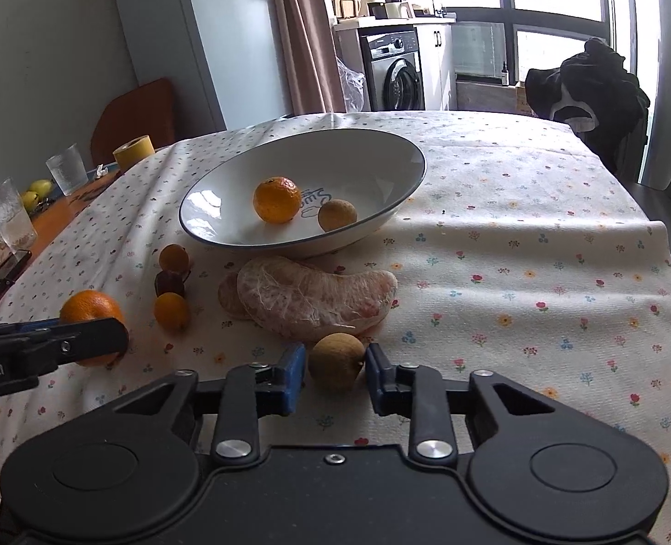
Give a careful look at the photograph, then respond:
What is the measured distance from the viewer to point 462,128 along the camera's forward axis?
0.40 metres

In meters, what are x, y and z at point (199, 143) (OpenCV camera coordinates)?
(-0.247, -0.233, 0.555)

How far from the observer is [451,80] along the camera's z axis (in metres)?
2.24

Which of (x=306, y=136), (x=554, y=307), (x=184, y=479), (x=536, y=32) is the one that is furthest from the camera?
(x=536, y=32)

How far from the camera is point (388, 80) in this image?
1.58 m

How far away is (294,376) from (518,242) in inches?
7.12

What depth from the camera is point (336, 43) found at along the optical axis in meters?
1.34

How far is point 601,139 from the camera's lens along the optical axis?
0.78 metres

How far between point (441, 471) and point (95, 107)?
1.54 metres

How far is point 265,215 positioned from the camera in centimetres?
26.7

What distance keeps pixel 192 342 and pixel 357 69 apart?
1.63 m

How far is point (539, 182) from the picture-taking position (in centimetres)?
26.9

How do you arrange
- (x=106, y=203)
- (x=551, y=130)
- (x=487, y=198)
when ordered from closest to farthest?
(x=487, y=198)
(x=551, y=130)
(x=106, y=203)

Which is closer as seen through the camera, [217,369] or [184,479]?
[184,479]

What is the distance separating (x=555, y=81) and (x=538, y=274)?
1.07 metres

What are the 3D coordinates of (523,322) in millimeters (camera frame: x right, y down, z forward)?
(102, 28, 165)

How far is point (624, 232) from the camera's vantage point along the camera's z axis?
0.19 metres

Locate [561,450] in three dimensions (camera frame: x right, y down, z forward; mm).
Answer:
(43, 34, 48)

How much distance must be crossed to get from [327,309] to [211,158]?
0.39 metres

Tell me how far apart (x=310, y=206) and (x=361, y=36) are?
1510 millimetres

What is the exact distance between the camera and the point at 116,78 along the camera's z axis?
1024 millimetres

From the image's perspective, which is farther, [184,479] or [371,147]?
[371,147]

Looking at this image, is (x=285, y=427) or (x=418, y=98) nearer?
(x=285, y=427)
